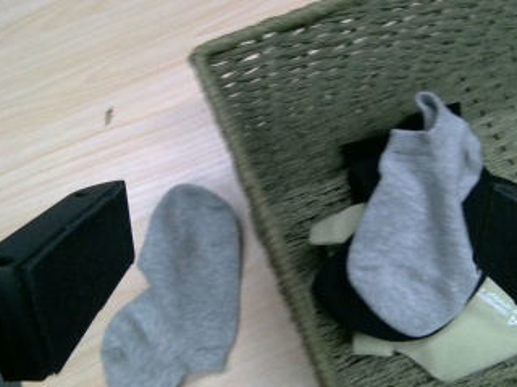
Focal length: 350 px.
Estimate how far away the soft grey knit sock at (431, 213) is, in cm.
19.8
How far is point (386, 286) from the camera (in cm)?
20.6
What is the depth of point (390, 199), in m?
0.202
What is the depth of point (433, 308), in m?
0.198
